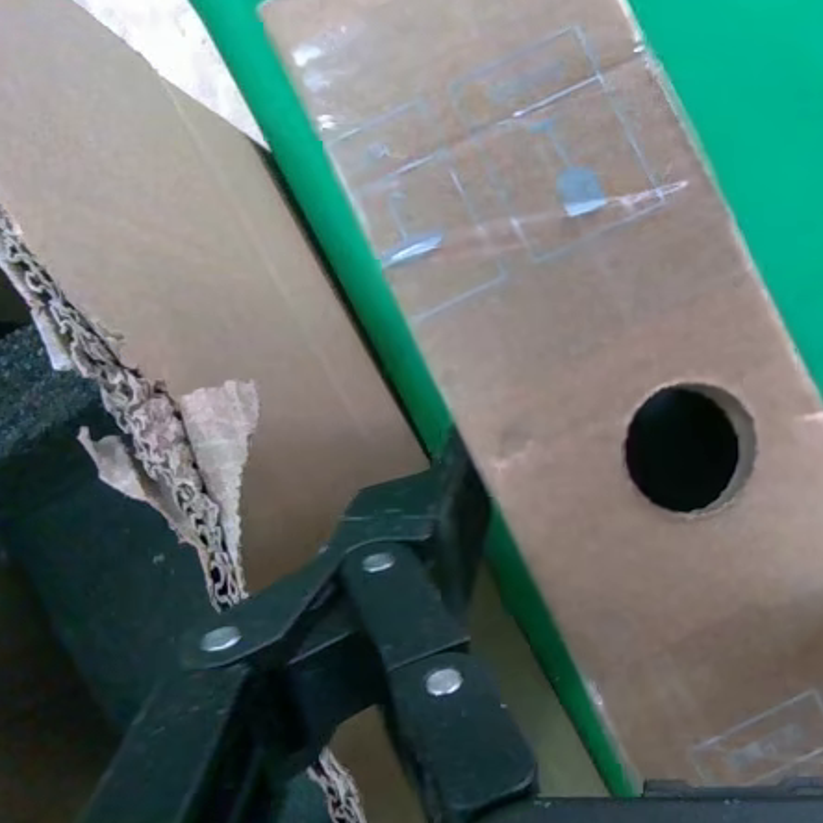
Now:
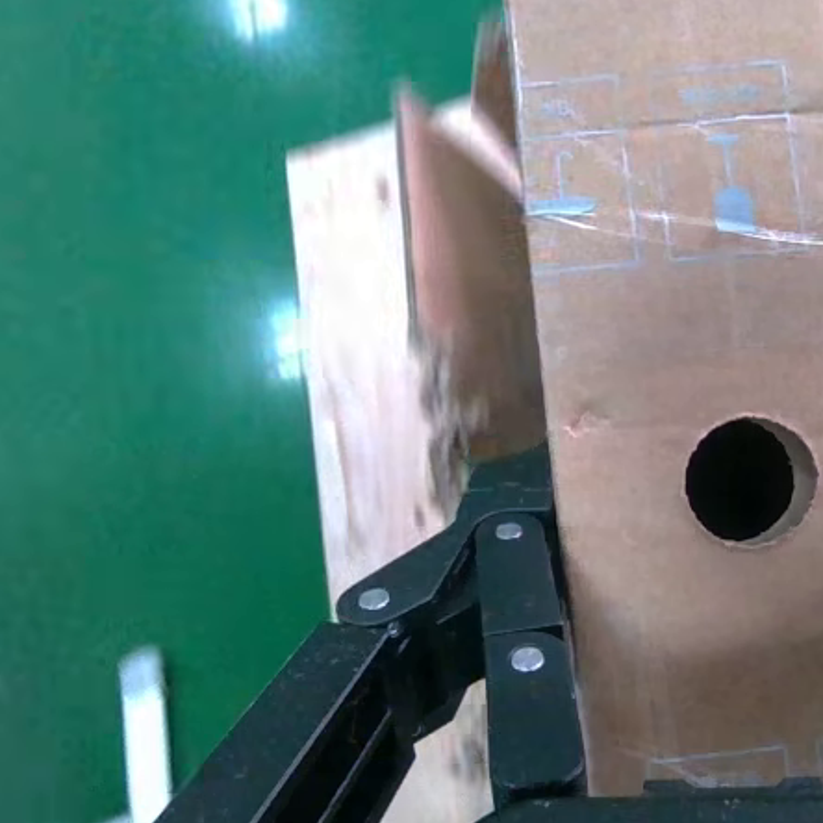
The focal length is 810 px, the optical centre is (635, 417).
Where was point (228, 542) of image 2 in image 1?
out of view
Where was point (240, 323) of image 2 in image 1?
out of view
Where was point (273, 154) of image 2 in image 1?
out of view
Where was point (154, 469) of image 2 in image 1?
out of view
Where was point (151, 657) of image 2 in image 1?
out of view
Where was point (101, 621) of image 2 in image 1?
out of view
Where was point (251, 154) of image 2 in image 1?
out of view
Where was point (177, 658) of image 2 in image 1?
out of view
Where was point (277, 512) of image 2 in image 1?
out of view
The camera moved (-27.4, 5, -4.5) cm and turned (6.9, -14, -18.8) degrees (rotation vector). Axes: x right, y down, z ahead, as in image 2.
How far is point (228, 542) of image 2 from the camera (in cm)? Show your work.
Match in image 1: out of view, so can't triangulate
Depth ≈ 52.1 cm
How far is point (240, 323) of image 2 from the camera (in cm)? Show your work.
Match in image 1: out of view, so can't triangulate
Depth ≈ 52.7 cm
